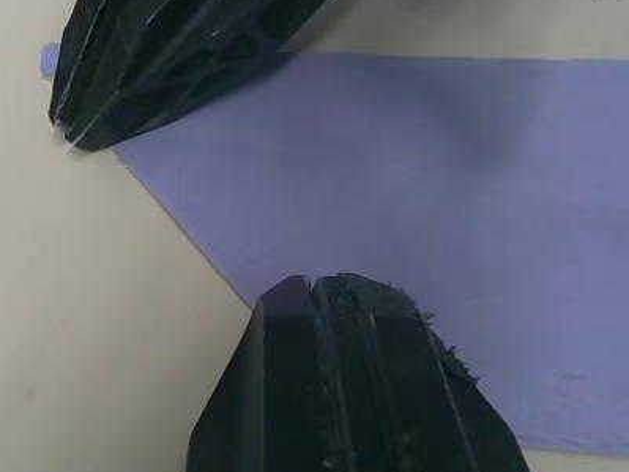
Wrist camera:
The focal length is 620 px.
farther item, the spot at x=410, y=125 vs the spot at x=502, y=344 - the spot at x=410, y=125
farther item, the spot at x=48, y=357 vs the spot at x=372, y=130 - the spot at x=372, y=130
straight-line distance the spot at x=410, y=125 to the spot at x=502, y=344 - 0.04 m
